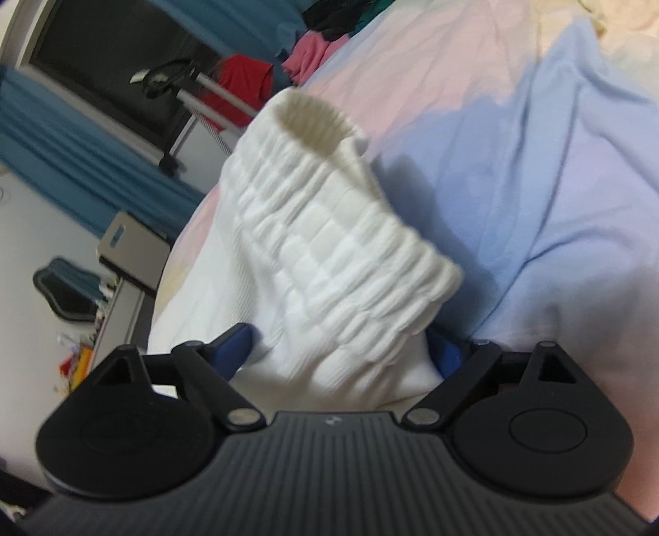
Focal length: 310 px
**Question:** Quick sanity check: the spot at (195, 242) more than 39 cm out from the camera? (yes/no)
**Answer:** Yes

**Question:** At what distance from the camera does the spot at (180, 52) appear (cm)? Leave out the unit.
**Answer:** 125.5

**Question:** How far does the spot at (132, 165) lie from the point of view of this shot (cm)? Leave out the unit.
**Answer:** 146.8

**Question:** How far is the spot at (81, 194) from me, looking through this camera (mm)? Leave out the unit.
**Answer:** 1519

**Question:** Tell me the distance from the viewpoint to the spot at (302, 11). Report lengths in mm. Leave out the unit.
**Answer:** 1103

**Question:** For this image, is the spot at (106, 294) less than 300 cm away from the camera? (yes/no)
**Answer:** Yes

